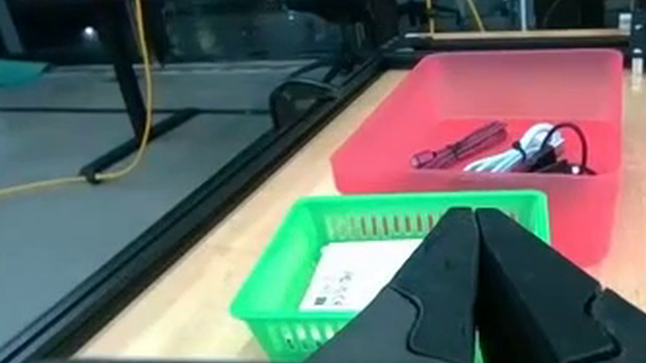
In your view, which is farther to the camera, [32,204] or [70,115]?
[70,115]

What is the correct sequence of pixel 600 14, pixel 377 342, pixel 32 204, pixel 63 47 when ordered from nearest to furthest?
1. pixel 377 342
2. pixel 600 14
3. pixel 32 204
4. pixel 63 47

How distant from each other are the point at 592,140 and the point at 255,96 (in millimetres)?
3199

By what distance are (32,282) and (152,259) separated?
197.7 cm

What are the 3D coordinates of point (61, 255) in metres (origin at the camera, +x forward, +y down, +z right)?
(2.354, 0.249, -0.895)

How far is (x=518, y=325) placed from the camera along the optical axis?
0.078 metres

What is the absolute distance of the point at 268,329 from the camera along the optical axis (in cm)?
30.8

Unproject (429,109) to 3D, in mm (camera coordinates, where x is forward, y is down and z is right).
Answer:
(598, -69, 104)

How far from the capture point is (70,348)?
0.383 meters

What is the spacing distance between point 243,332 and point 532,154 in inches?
10.19

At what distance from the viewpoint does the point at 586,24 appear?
101.0 cm

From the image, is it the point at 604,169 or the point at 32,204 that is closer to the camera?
the point at 604,169

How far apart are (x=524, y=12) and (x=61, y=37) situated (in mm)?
4256

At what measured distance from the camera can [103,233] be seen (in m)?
2.434

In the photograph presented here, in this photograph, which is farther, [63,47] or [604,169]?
[63,47]

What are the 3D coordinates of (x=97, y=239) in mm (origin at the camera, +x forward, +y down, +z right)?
(2412, 202, -793)

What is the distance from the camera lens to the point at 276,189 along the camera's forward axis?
545 millimetres

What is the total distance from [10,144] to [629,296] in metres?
3.608

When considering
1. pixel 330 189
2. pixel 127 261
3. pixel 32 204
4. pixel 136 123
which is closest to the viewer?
pixel 127 261

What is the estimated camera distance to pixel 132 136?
10.954ft

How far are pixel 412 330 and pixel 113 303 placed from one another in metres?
0.375

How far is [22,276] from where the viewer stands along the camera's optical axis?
88.99 inches

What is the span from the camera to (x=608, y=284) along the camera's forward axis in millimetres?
356
